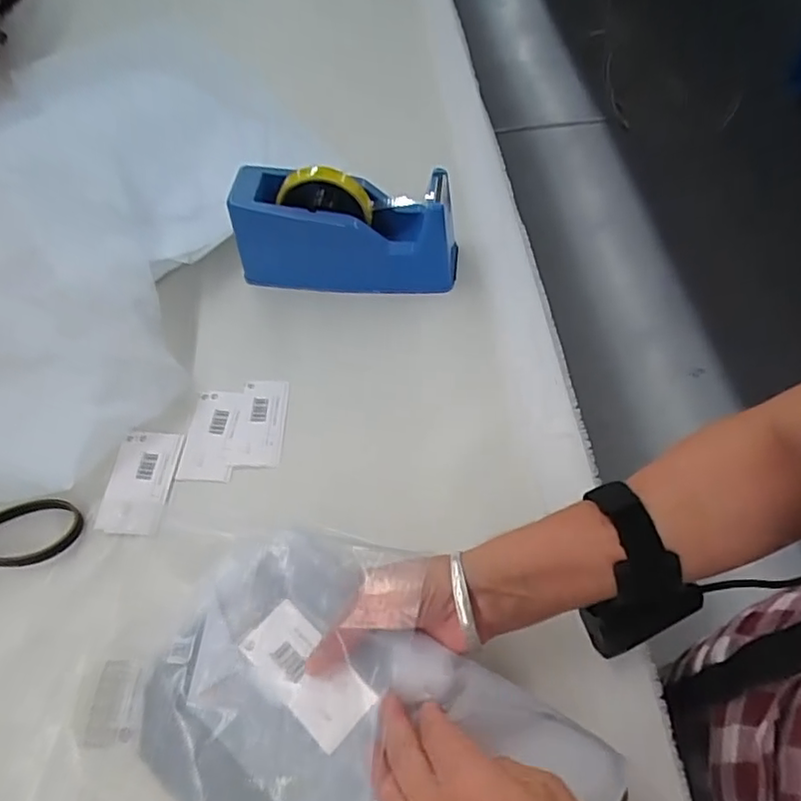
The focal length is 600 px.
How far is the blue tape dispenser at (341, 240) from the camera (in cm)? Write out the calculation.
Opposite edges: (232, 229), (453, 231)
Physical size ≈ 20.5 cm
Size in the image = √((453 − 232)² + (231 − 229)²) = 221 px
Distance from the camera = focal length × physical size ÷ size in the image = 600 × 20.5 ÷ 221 = 55.7 cm
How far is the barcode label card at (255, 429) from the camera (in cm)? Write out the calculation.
Opposite edges: (264, 380), (252, 467)
Physical size ≈ 7.4 cm
Size in the image = √((264 − 252)² + (467 − 380)²) = 88 px
Distance from the camera = focal length × physical size ÷ size in the image = 600 × 7.4 ÷ 88 = 50.5 cm
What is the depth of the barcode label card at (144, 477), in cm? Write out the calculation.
Opposite edges: (157, 433), (122, 534)
Physical size ≈ 8.6 cm
Size in the image = √((157 − 122)² + (534 − 433)²) = 107 px
Distance from the camera = focal length × physical size ÷ size in the image = 600 × 8.6 ÷ 107 = 48.2 cm
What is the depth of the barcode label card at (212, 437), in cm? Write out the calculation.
Opposite edges: (215, 391), (203, 481)
Physical size ≈ 7.6 cm
Size in the image = √((215 − 203)² + (481 − 391)²) = 91 px
Distance from the camera = focal length × physical size ÷ size in the image = 600 × 7.6 ÷ 91 = 50.1 cm
